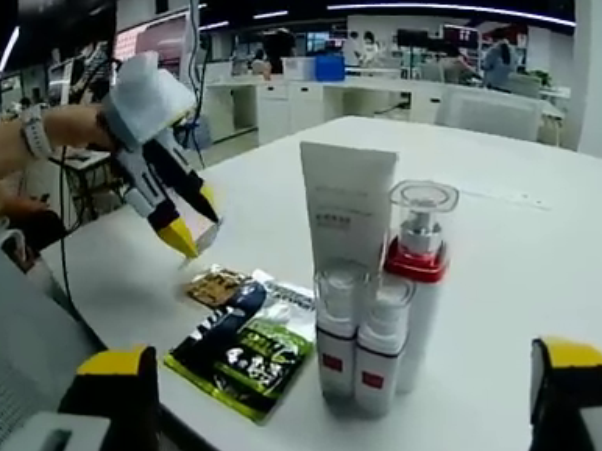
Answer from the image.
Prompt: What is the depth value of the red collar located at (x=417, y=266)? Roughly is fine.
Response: 7 in

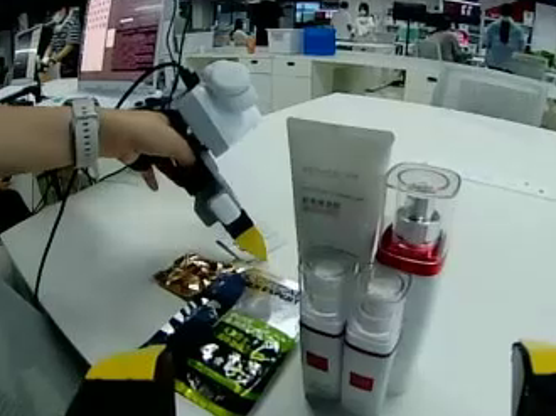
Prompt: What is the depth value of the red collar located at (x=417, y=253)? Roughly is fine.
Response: 7 in

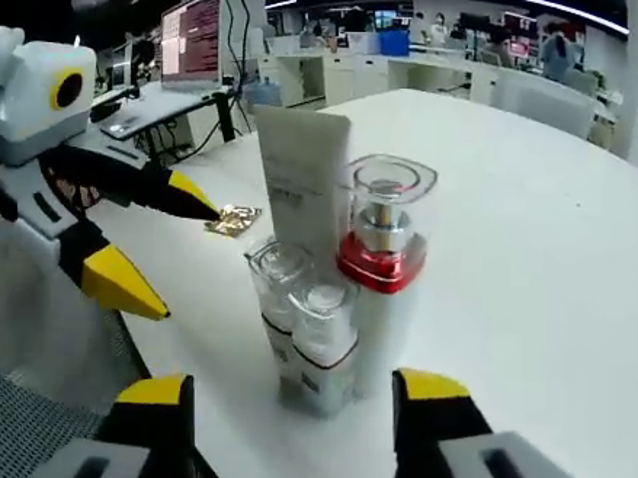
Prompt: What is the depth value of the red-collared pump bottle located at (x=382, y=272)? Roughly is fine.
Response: 5 in

